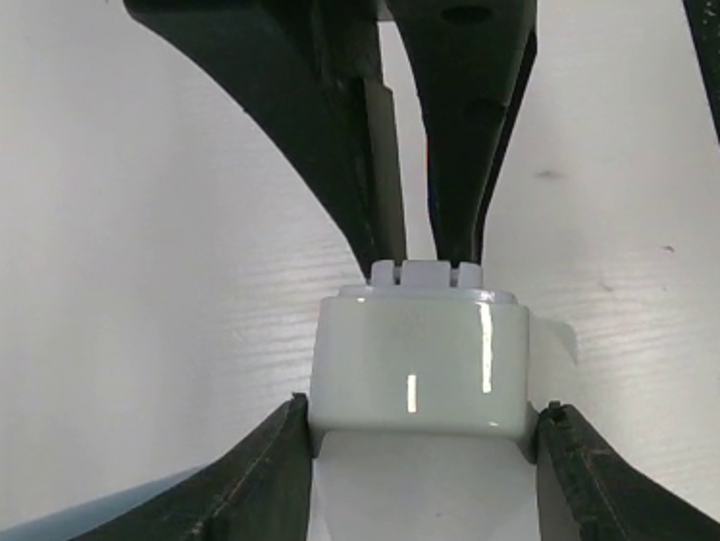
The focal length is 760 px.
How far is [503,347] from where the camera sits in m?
0.13

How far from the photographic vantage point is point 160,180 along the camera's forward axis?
376mm

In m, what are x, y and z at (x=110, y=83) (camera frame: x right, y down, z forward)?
(-0.121, -0.091, 0.398)

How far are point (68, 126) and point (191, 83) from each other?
0.204 feet

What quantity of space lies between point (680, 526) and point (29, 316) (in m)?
0.33

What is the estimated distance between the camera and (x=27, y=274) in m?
0.37

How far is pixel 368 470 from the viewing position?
0.15m

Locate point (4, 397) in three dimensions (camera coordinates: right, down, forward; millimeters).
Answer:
(-153, 56, 347)

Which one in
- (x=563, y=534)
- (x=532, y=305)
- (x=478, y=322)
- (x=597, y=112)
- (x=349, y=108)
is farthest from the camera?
(x=597, y=112)

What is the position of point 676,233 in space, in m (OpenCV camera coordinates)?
(0.147, -0.018, 0.337)

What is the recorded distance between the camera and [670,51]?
37.1cm

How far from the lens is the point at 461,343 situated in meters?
0.13

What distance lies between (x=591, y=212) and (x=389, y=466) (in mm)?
235

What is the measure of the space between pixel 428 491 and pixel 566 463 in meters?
0.05

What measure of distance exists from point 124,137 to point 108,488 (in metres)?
0.17

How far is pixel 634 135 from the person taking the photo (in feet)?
1.17

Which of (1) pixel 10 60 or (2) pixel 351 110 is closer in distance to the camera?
(2) pixel 351 110

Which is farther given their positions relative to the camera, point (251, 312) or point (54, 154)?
point (54, 154)

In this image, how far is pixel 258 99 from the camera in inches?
5.72

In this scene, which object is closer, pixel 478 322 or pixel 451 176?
pixel 478 322

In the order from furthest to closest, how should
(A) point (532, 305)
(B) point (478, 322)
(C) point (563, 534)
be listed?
(A) point (532, 305)
(B) point (478, 322)
(C) point (563, 534)

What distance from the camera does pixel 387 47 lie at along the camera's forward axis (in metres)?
0.38

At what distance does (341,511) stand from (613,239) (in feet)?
0.75
